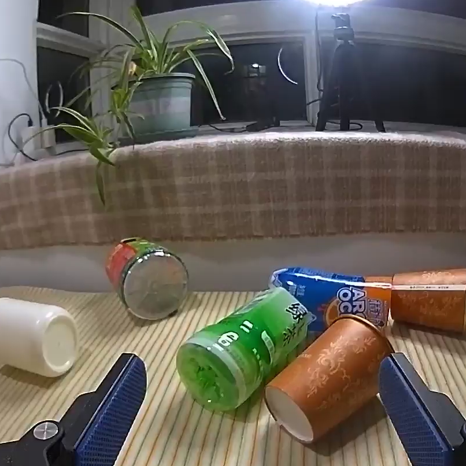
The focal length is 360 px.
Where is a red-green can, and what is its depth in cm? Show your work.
Location: (148, 277)
Endpoints: (118, 294), (179, 258)
Size in pixels = √((179 - 118)² + (294 - 258)²) = 71 px
Actual size ≈ 8.0 cm
Distance from the camera = focal length · actual size / size in pixels = 360 · 8.0 / 71 = 40.6 cm
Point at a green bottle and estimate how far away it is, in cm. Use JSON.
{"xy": [226, 361], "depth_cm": 24.3}
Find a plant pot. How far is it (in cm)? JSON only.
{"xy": [161, 103], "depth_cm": 52.9}
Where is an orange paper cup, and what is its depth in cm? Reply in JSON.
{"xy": [332, 379], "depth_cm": 22.3}
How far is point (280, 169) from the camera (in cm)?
43.6
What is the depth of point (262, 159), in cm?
43.3
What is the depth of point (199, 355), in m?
0.253
